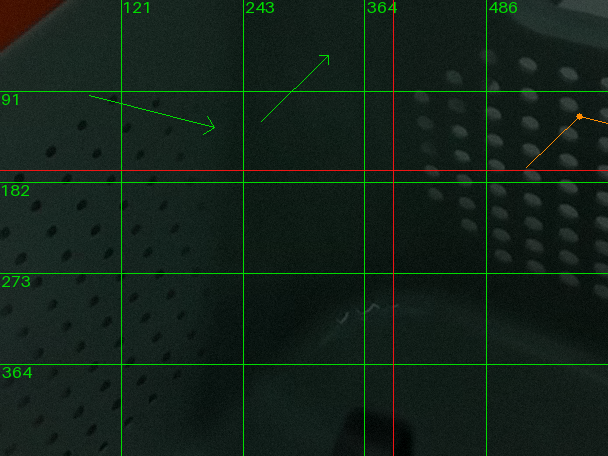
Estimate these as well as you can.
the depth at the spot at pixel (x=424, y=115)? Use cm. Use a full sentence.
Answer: The spot at pixel (x=424, y=115) lies at roughly 29.6 centimetres from the camera.
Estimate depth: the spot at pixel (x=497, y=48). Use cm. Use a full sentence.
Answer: The distance from the camera to the spot at pixel (x=497, y=48) is 26.5 centimetres.
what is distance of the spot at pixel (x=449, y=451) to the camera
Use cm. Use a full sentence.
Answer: From the lens, the spot at pixel (x=449, y=451) is about 33.2 centimetres away.
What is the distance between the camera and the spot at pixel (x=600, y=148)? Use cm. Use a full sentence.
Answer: Looking through the camera, the spot at pixel (x=600, y=148) is about 27.2 centimetres away.
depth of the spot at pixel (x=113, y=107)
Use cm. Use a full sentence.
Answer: From the lens, the spot at pixel (x=113, y=107) is about 25.7 centimetres away.
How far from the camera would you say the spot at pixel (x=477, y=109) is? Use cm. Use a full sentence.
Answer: The image puts the spot at pixel (x=477, y=109) at a depth of 28.5 centimetres.
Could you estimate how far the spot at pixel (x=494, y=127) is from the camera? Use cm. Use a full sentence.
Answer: Along the camera's viewing axis, the spot at pixel (x=494, y=127) is 28.6 centimetres out.
